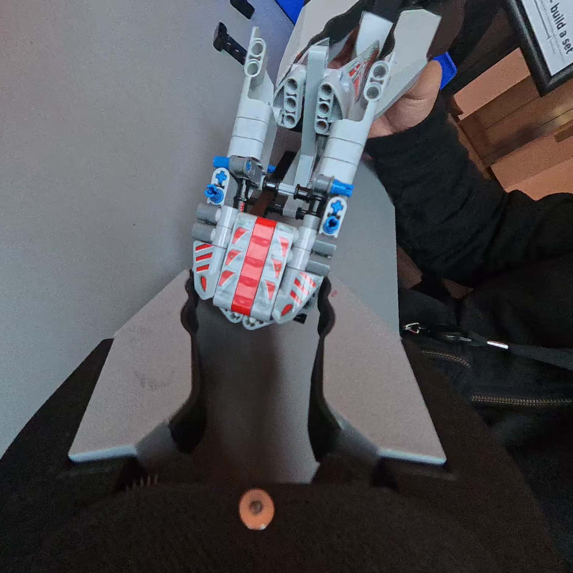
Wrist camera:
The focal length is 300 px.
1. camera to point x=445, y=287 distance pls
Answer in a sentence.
Looking through the camera, point x=445, y=287 is about 53.7 centimeters away.
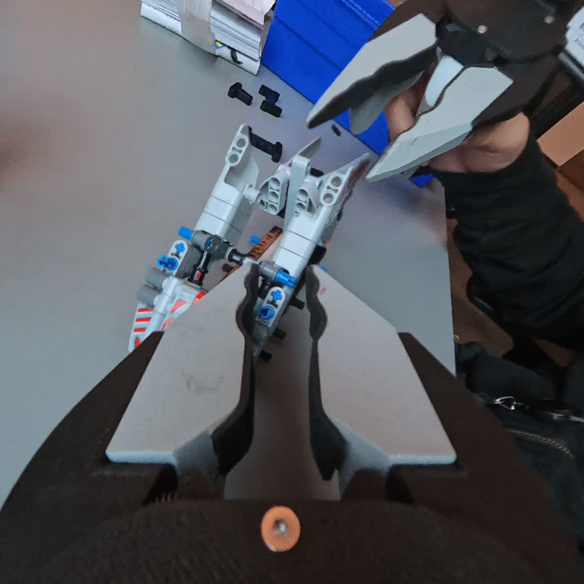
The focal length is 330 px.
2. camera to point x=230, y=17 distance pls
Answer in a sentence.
Looking through the camera, point x=230, y=17 is about 35.9 centimeters away.
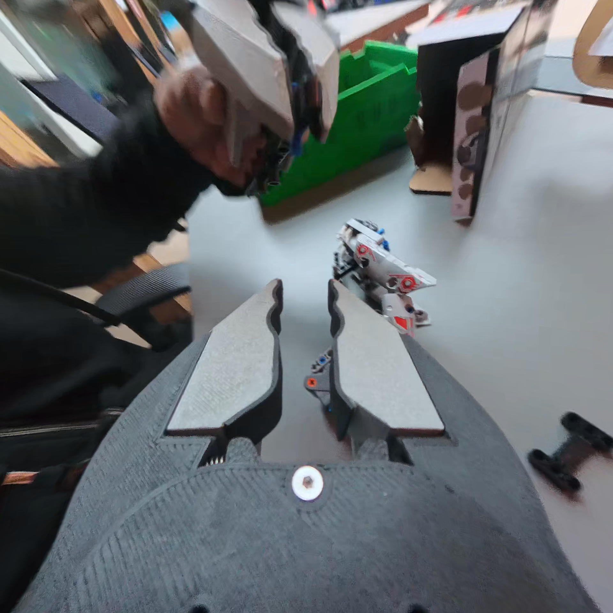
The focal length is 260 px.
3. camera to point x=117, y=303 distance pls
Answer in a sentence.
Looking through the camera, point x=117, y=303 is about 44.9 centimeters away.
